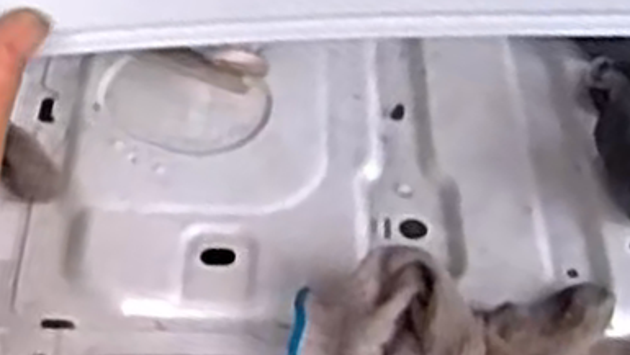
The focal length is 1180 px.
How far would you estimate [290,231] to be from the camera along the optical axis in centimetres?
58.1

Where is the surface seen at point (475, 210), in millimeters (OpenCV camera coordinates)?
(81, 17, 599)

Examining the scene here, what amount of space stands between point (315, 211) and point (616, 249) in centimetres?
15.1

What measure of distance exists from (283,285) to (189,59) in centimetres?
16.0

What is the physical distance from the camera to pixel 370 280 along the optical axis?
1.694 ft

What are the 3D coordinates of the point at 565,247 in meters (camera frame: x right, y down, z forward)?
(0.124, 0.035, 0.592)

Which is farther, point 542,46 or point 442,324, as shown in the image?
point 542,46

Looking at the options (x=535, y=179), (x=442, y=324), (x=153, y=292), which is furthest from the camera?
(x=535, y=179)

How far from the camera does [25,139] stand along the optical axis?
58.1 cm

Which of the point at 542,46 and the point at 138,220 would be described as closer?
the point at 138,220

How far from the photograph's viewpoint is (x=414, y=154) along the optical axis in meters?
0.630

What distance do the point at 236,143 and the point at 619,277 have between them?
0.674ft

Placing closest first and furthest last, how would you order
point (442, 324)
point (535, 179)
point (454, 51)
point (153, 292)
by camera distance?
point (442, 324) → point (153, 292) → point (535, 179) → point (454, 51)

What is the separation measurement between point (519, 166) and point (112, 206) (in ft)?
0.698

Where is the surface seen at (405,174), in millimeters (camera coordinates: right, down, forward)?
(47, -2, 621)

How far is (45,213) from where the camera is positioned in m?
0.584

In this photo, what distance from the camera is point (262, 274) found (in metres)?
0.563

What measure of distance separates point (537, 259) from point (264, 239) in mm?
134

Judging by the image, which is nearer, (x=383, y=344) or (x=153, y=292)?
(x=383, y=344)

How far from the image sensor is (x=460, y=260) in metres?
0.579

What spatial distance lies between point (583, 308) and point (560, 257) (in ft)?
0.150

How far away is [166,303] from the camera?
1.816 ft

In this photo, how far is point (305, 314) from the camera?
0.527 metres
